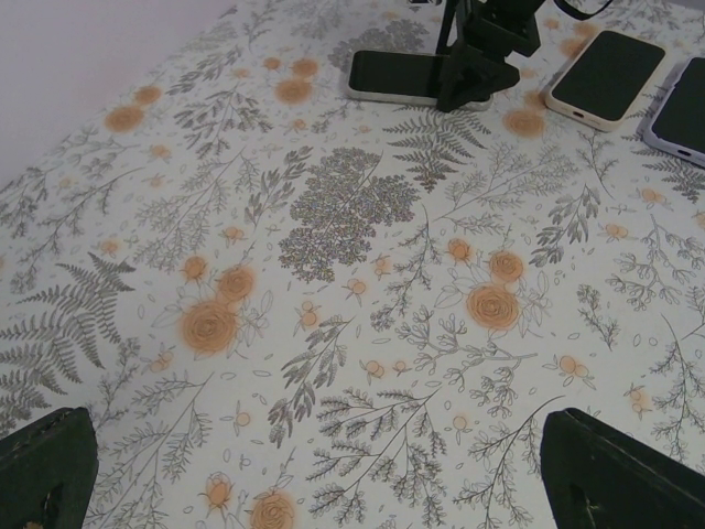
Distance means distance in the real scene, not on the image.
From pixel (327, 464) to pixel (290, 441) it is 2.9 cm.
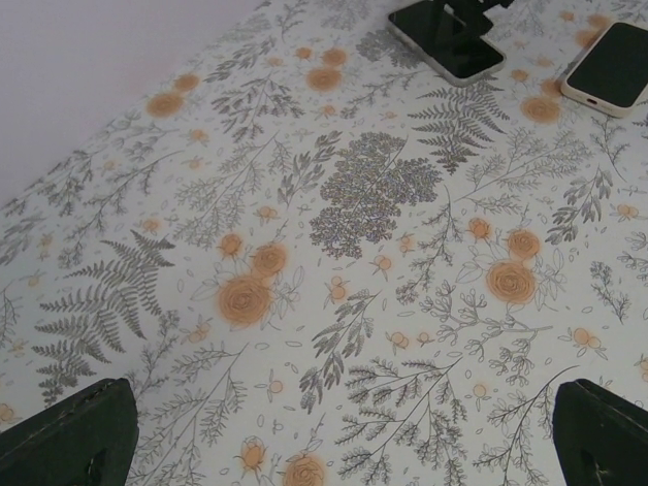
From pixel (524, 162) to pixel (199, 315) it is 33.3 cm.
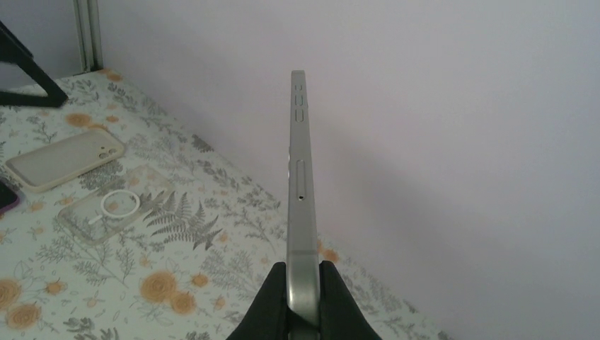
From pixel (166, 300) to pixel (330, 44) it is 41.4 cm.
